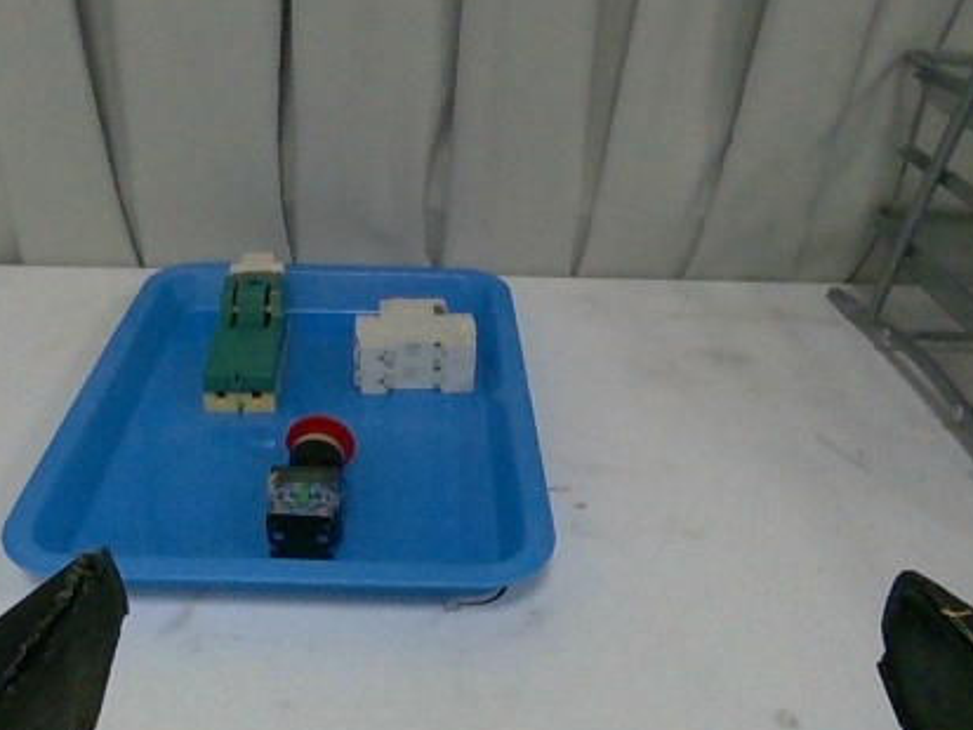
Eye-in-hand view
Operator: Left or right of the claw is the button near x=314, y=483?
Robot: Left, as far as I can tell.
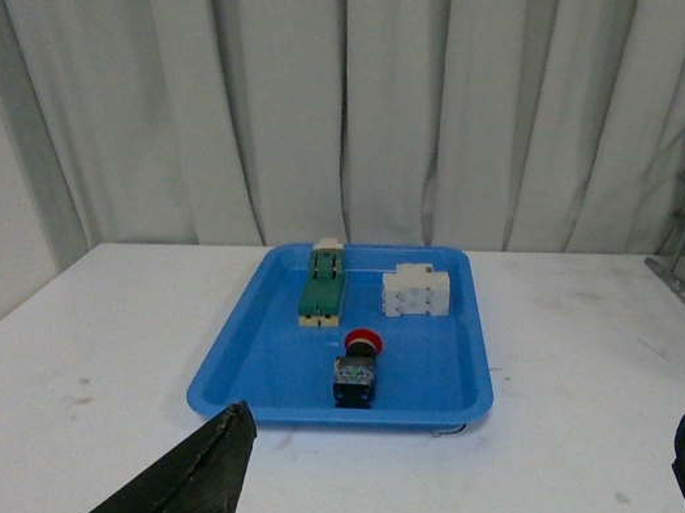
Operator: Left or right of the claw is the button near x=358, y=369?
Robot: Left, as far as I can tell.
